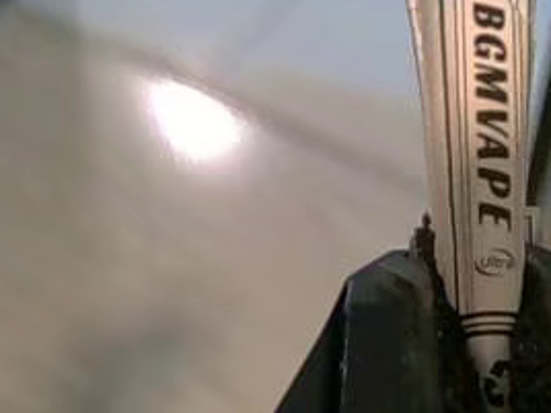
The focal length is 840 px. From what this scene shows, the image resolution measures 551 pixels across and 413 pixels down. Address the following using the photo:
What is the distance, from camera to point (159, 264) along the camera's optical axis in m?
0.93

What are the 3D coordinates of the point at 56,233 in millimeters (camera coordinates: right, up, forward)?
(-246, -30, 983)

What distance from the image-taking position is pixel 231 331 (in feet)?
2.85

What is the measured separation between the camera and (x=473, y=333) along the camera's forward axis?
0.255 ft

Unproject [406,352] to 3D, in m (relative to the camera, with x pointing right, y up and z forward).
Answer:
(0.011, -0.012, 0.070)

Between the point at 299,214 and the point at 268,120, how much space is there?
0.516ft

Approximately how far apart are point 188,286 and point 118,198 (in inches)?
6.30

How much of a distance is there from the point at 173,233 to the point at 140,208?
0.192 feet

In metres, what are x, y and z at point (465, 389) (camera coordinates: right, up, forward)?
(0.017, -0.016, 0.072)

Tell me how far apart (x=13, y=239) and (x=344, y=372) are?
0.96 m

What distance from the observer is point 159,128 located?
1.06 meters

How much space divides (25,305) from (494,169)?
35.70 inches

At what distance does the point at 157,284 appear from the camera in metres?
0.92

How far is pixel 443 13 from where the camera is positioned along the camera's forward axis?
0.09 metres

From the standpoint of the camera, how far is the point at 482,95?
0.08 m

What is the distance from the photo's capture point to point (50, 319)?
0.92 metres

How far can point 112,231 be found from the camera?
97.2 cm
